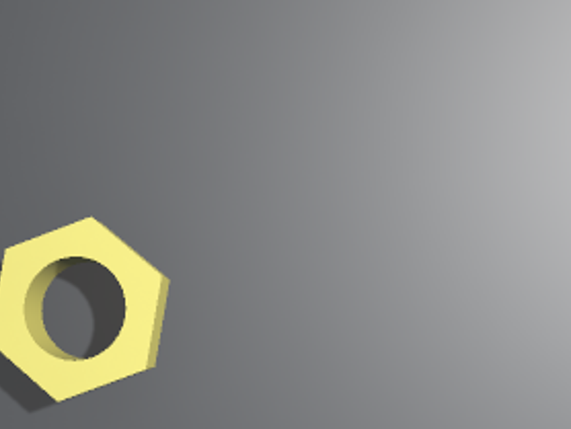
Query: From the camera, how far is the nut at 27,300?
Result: Somewhere near 25.7 centimetres.
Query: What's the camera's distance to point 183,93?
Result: That's 28.0 centimetres.
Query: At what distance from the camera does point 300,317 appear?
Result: I'd say 27.4 centimetres.
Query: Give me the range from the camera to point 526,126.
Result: Its depth is about 28.0 centimetres.
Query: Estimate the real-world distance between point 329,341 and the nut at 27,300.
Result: It comes to 7.5 centimetres.
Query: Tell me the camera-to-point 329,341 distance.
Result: I'd say 27.4 centimetres.
